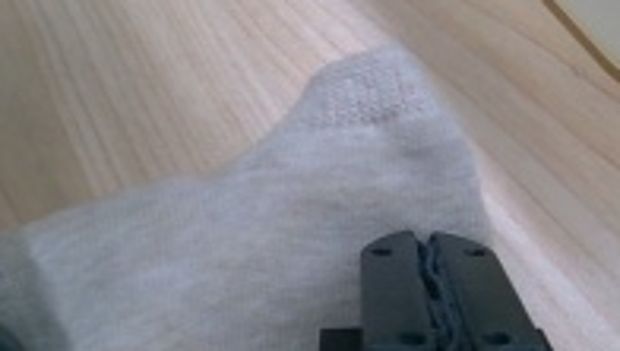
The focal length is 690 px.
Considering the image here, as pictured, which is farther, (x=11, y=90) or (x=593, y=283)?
(x=11, y=90)

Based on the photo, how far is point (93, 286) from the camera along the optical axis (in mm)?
90

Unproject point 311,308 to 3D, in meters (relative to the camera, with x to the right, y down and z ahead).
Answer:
(0.000, 0.017, 0.086)

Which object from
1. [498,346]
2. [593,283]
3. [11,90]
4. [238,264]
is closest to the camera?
[498,346]

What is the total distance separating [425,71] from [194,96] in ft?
0.167

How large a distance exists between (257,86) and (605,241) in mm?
79

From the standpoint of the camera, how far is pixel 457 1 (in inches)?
6.58

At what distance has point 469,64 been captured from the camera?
15.6 cm

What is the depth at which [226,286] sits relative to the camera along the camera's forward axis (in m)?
0.085

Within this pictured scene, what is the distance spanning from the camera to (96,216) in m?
0.093

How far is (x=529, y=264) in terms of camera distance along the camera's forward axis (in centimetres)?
12.9

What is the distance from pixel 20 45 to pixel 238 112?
0.052 meters

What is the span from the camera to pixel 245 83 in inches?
6.06

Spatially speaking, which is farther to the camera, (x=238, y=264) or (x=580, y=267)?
(x=580, y=267)

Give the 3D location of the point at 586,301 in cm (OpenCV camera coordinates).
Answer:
(5.2, 2.4, 12.4)

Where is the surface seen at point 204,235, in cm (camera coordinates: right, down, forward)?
(-1.3, 0.8, 8.9)

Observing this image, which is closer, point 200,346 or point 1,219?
point 200,346

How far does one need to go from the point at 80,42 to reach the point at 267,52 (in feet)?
0.136

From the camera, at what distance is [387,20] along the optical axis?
16.4cm

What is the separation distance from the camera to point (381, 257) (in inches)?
3.27

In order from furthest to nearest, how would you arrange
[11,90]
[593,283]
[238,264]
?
[11,90] > [593,283] > [238,264]

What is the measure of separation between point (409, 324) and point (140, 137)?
0.301 feet

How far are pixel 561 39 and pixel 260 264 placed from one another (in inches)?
4.21
